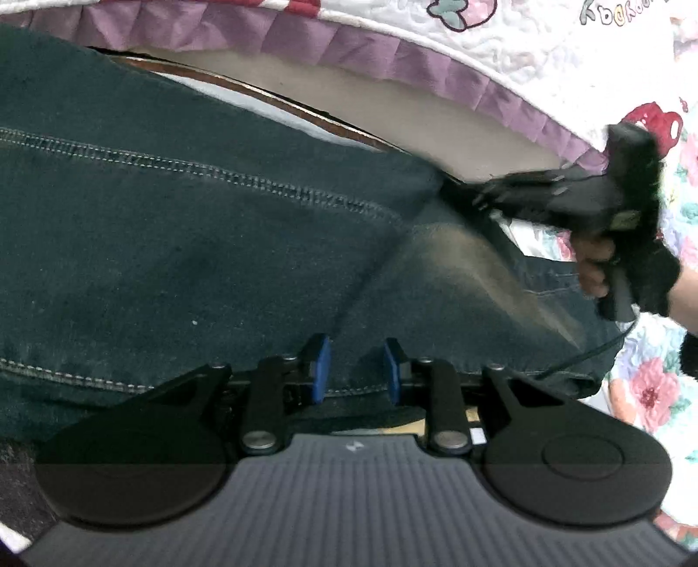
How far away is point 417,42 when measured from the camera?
0.872 feet

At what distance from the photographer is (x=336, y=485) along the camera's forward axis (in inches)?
1.87

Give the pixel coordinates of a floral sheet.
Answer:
[650,384]

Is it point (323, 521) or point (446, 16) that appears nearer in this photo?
point (323, 521)

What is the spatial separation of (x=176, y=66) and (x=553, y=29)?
419 mm

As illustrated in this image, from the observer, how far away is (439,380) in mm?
87

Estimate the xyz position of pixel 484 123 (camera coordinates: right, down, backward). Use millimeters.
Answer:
(176, -194, -383)

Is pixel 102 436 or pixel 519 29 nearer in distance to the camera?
pixel 102 436

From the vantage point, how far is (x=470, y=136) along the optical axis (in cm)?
40.7

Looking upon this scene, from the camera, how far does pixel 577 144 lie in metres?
0.41

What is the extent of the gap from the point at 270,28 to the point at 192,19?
7.1 cm

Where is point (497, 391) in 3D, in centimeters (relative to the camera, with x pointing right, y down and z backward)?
(3.9, 3.2, -7.8)

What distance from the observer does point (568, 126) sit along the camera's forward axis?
376 millimetres

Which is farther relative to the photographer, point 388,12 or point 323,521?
point 388,12

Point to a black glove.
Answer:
(655, 279)

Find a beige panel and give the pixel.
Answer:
(392, 114)

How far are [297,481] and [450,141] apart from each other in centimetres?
44.7

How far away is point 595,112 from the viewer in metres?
0.36

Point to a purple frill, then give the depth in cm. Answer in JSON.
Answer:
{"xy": [349, 47], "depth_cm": 26.4}

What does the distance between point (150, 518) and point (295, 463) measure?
0.096 ft

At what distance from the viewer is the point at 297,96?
0.33 meters
